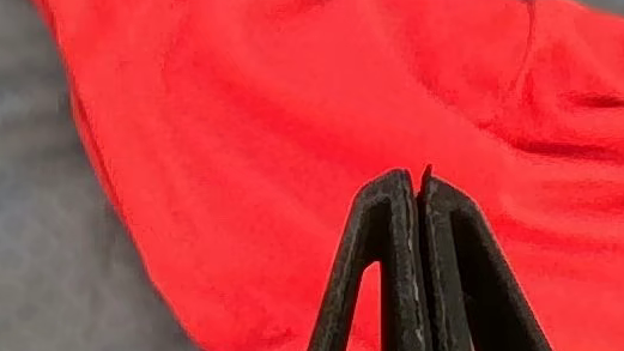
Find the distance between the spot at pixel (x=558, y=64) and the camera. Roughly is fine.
~26 cm.
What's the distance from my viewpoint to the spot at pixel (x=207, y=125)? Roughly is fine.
~22 cm.
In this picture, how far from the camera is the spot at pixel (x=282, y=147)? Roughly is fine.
~23 cm.
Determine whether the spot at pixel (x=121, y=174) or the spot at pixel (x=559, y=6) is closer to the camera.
The spot at pixel (x=121, y=174).
